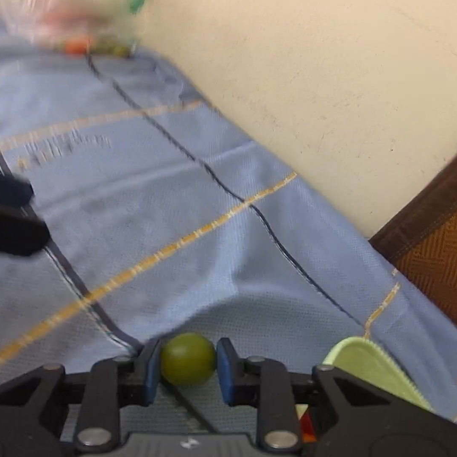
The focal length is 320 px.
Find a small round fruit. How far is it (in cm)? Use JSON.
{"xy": [188, 358], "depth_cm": 13.9}
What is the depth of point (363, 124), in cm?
25.5
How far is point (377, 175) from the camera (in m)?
0.27
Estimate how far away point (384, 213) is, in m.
0.28
